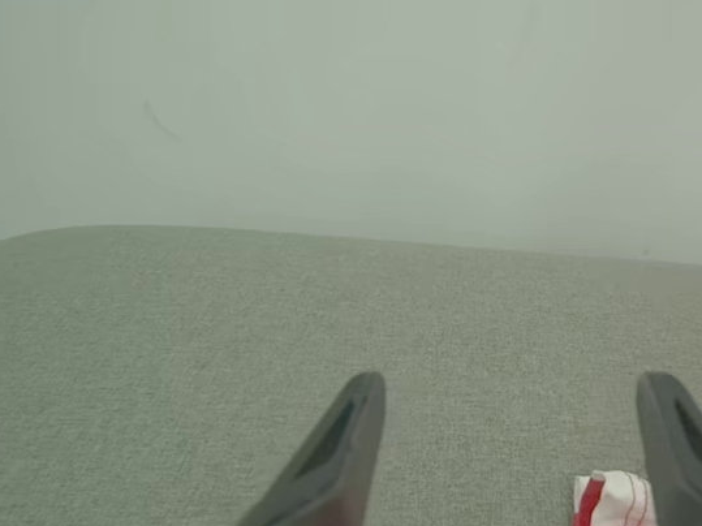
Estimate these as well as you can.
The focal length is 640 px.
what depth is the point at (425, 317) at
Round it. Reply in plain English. Depth: 0.35m.
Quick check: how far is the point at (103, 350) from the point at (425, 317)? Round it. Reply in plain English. About 0.16m apart.
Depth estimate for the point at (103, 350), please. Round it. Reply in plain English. Roughly 0.34m.
